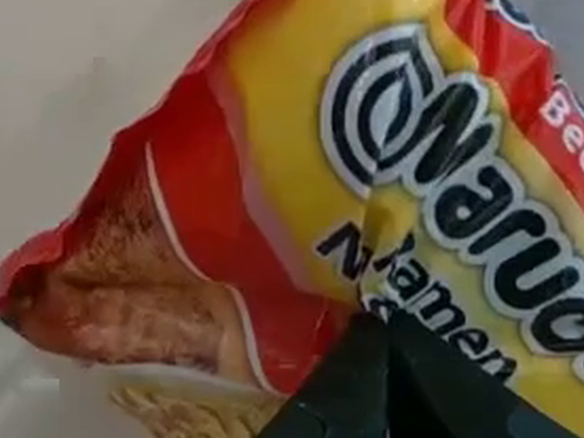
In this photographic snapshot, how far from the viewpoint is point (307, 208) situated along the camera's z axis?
10.6 cm

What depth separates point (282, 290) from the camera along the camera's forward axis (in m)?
0.112

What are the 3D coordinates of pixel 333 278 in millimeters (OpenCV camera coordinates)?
(7, 10, 110)

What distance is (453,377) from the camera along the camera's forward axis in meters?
0.081

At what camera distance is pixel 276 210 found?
10.7 cm

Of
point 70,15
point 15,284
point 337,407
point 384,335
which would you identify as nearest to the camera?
point 337,407

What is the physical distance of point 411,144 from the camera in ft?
0.339

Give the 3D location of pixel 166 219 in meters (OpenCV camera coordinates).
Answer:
(-0.020, 0.000, 0.109)

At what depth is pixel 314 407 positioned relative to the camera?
73mm

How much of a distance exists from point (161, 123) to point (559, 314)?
72mm

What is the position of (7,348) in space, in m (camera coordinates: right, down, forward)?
(-0.070, 0.032, 0.172)

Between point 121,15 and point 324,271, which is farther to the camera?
point 121,15

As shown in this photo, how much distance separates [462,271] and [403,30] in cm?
4.0

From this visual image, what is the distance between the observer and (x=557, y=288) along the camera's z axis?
0.112 meters

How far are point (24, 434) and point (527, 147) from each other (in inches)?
5.29

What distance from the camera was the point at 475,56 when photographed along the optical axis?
0.103m

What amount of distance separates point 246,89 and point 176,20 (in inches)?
4.81

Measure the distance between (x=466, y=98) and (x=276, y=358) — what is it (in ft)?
0.170

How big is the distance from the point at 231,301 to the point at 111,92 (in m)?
0.109

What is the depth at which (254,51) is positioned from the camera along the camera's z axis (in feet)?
0.333

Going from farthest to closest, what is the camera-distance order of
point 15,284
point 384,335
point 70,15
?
point 70,15 > point 15,284 > point 384,335

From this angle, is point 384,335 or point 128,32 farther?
point 128,32
